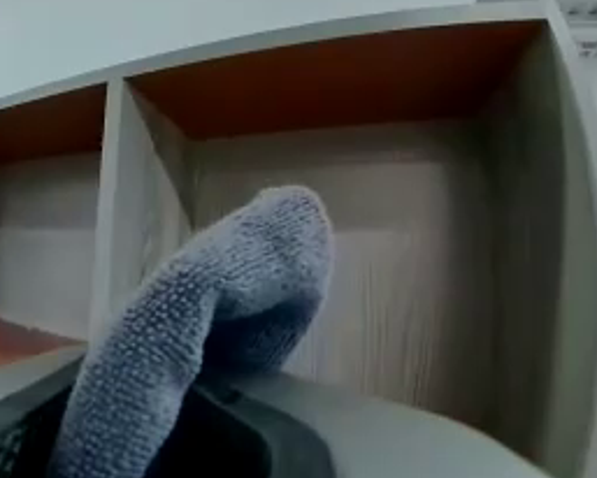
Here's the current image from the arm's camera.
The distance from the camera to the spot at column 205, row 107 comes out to 24.1 centimetres.
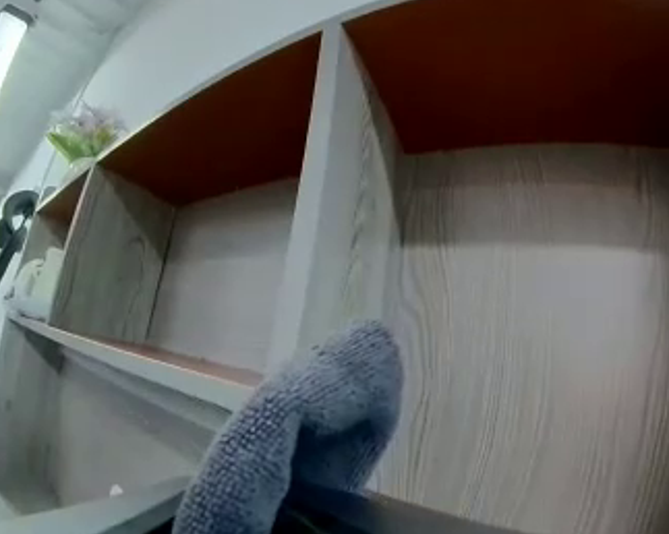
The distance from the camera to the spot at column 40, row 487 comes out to 32.0 centimetres.
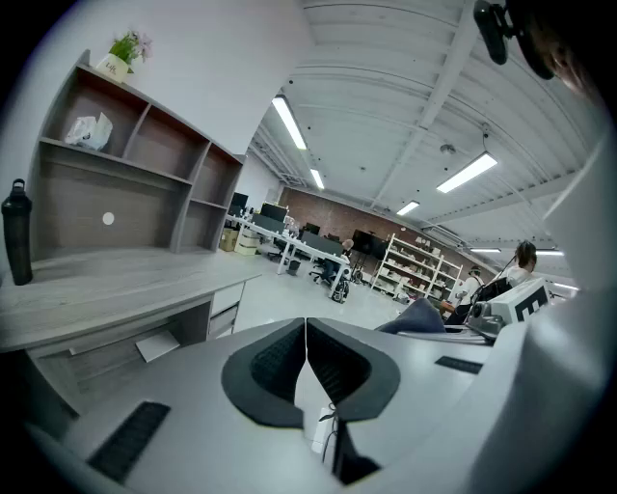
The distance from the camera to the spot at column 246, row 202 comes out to 311.7 centimetres.
